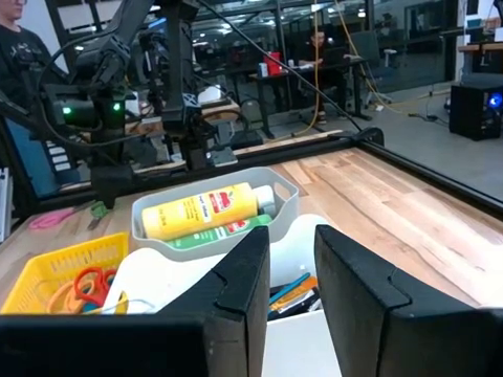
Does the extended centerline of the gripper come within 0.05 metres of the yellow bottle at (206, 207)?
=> No
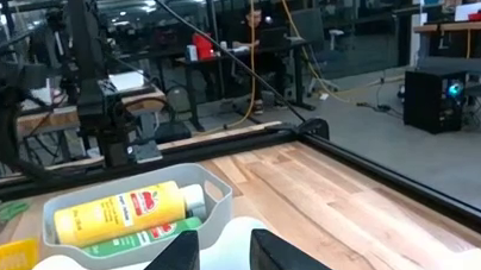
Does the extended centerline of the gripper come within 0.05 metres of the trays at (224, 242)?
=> No
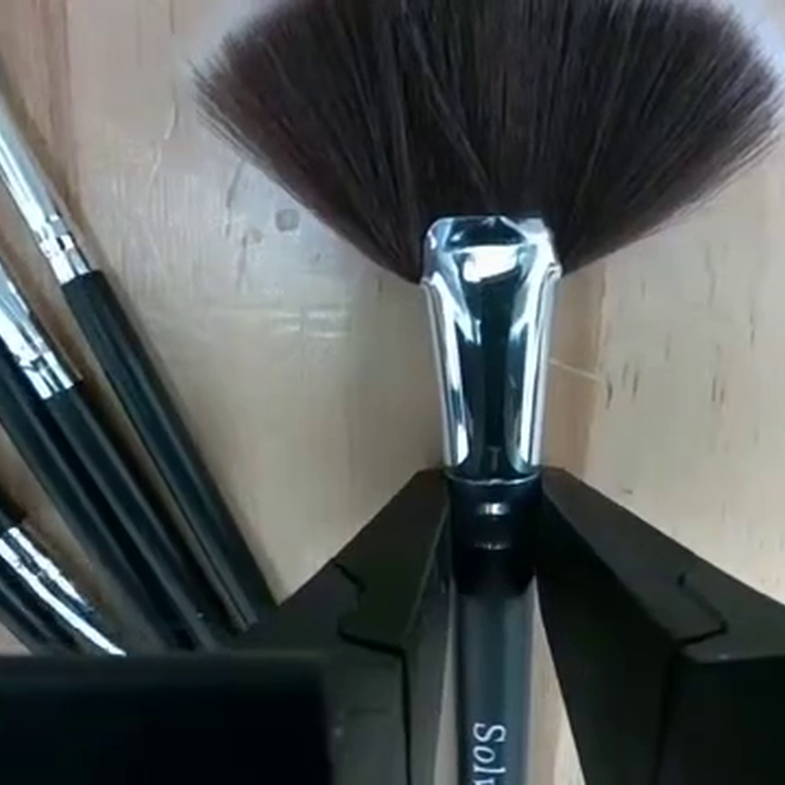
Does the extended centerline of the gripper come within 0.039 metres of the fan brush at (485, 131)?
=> No
